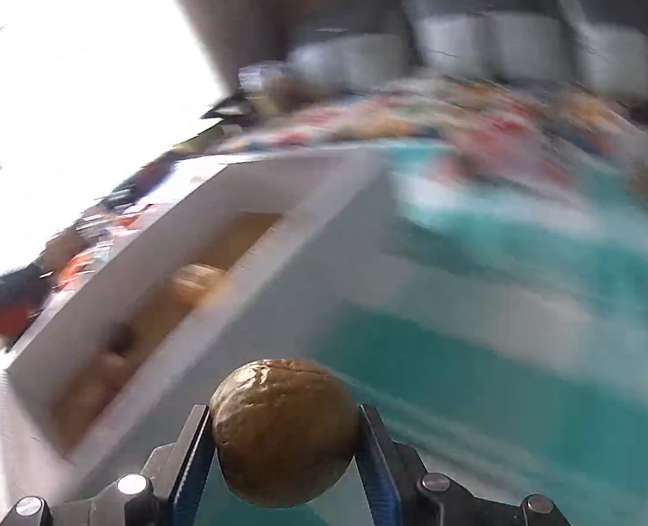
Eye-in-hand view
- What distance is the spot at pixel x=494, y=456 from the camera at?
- 19.2cm
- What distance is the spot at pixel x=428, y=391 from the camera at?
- 24.7cm
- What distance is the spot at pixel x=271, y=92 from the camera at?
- 143.8cm
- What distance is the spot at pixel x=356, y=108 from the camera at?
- 121.5cm
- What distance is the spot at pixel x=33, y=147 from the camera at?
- 144.4cm
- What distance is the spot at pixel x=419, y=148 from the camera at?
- 58.7cm
